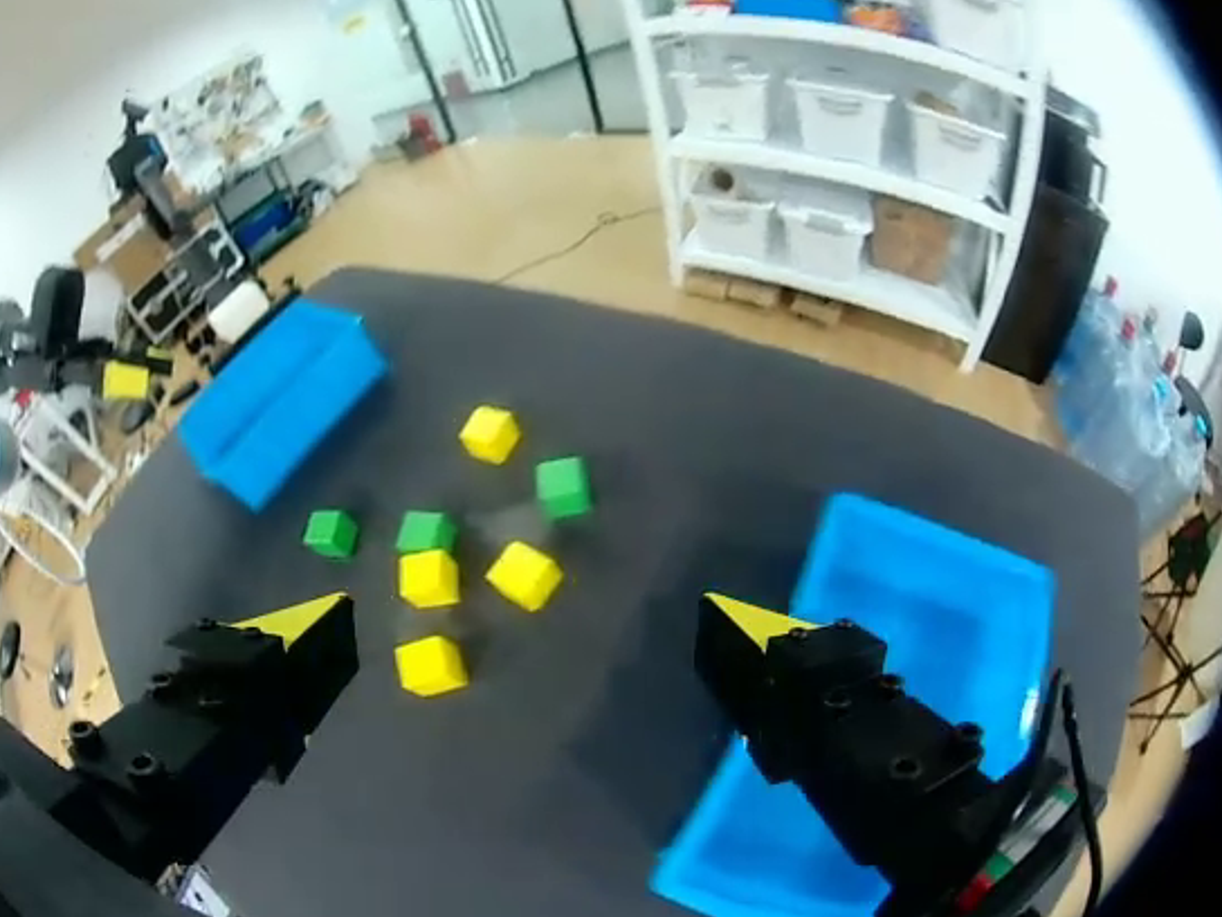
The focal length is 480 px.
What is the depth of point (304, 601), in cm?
35.4
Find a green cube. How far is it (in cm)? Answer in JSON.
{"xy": [564, 495], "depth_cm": 32.6}
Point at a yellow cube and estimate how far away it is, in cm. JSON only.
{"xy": [524, 574], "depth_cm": 29.4}
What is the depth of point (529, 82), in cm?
291.7
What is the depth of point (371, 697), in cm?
28.9
